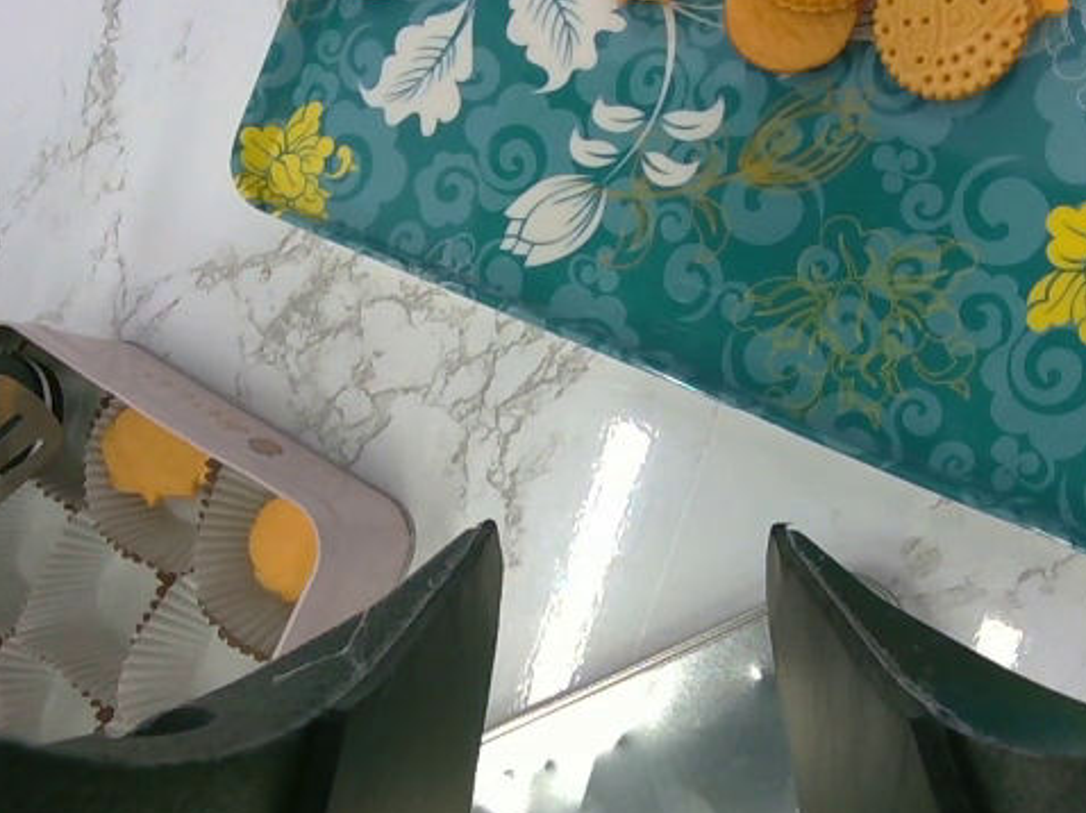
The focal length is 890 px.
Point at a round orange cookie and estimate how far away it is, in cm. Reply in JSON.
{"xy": [784, 39], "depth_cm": 29.0}
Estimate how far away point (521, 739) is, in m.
0.324
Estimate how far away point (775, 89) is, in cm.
31.0
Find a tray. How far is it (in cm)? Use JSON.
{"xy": [1032, 296], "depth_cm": 28.2}
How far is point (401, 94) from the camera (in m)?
0.353
